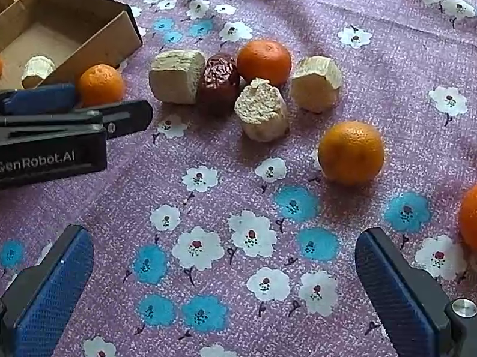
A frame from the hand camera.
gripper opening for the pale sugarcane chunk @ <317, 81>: 2.8 centimetres
